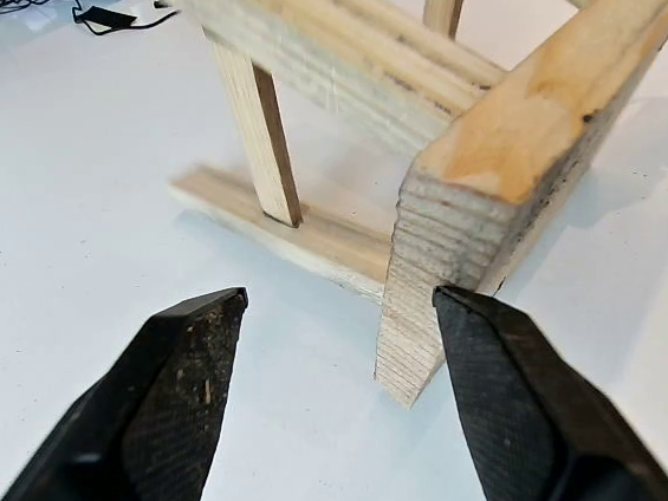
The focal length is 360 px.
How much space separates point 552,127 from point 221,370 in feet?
0.312

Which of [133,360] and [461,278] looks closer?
[133,360]

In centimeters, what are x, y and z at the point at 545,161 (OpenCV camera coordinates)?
(4.6, -1.9, 8.0)

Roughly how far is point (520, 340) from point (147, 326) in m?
0.071

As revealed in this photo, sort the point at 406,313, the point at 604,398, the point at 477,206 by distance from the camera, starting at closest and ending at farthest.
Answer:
the point at 604,398 < the point at 477,206 < the point at 406,313

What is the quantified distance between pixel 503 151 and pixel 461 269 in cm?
2.8

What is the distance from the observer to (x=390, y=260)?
4.11 inches

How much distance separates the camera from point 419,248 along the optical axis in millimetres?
94

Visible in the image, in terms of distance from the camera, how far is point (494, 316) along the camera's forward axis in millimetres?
72

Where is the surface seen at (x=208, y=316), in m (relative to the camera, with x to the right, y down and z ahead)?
(-0.027, 0.014, 0.077)

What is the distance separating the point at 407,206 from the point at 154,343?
0.061m

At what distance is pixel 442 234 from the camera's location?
86 mm

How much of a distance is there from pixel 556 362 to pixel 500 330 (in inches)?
0.40

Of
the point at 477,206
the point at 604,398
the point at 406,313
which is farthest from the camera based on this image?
the point at 406,313

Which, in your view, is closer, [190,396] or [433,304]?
[190,396]

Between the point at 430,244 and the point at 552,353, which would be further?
the point at 430,244

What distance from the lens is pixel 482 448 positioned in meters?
0.071

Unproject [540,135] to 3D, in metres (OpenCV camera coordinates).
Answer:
(0.047, -0.026, 0.084)

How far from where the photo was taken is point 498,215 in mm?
79

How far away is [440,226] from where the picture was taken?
3.36 inches

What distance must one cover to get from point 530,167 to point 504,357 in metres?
0.042

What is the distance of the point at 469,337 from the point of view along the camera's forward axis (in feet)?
0.251

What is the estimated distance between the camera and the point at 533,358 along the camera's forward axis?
61mm
